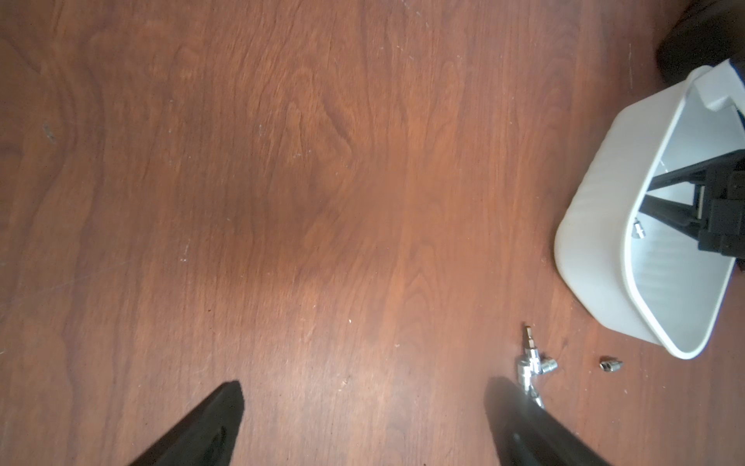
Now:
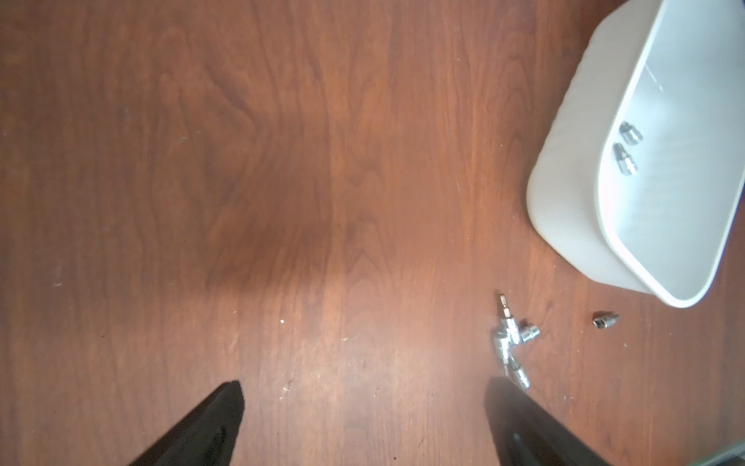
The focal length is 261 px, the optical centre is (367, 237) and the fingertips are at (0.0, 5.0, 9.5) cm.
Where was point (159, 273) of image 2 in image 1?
[261, 263]
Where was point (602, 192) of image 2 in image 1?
[627, 248]
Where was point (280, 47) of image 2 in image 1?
[380, 93]
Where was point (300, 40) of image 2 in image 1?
[394, 90]
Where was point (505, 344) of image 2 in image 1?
[527, 372]
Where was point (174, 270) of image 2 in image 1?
[273, 262]
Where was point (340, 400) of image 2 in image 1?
[386, 401]
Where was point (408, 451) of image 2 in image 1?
[436, 459]
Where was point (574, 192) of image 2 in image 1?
[601, 246]
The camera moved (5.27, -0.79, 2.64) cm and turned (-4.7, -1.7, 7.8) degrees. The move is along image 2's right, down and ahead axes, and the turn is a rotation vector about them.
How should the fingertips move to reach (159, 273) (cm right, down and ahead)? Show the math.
In image 1: (261, 263)
Lens distortion: small
Corrected for the turn = (261, 263) rotated by (4.7, 1.7, -7.8) degrees = (274, 255)
Shift in x = 274 - 159 = 115 px
Pixels from centre = 274 - 367 = -93 px
Depth = (focal length · move right - pixels from centre · move ahead) / shift = (261 · 5.27 - (-93) · 2.64) / 115 = (1375.47 - (-245.52)) / 115 = 1620.99 / 115 = 14.1 cm
Right of the camera ≈ -11.2 cm
Down from the camera ≈ 1.8 cm
Offset = (right, down, depth) - fingertips = (-11.2, 1.8, 14.1) - (0.0, 5.0, 9.5) = (-11.2, -3.2, 4.6) cm
Between the fingers? no
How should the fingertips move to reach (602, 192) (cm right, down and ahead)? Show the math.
In image 1: (627, 248)
Lens distortion: small
Corrected for the turn = (627, 248) rotated by (4.7, 1.7, -7.8) degrees = (642, 189)
Shift in x = 642 - 602 = 40 px
Pixels from centre = 642 - 367 = 275 px
Depth = (focal length · move right - pixels from centre · move ahead) / shift = (261 · 5.27 - 275 · 2.64) / 40 = (1375.47 - 726) / 40 = 649.47 / 40 = 16.2 cm
Right of the camera = (x - centre x) · depth / focal length = (602 - 367) · 16.2 / 261 = 14.6 cm
Down from the camera = (y - centre y) · depth / focal length = (192 - 237) · 16.2 / 261 = -2.8 cm
Offset = (right, down, depth) - fingertips = (14.6, -2.8, 16.2) - (0.0, 5.0, 9.5) = (14.6, -7.8, 6.7) cm
Between the fingers? no
